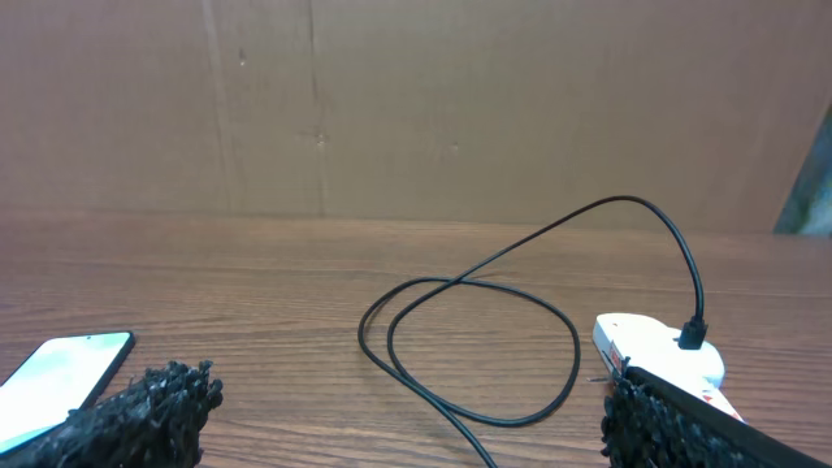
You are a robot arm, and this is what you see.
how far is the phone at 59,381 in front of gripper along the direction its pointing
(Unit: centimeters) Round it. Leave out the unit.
17
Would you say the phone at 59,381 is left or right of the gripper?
left
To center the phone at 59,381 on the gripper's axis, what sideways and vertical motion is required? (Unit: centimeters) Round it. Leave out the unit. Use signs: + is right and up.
-28, -17
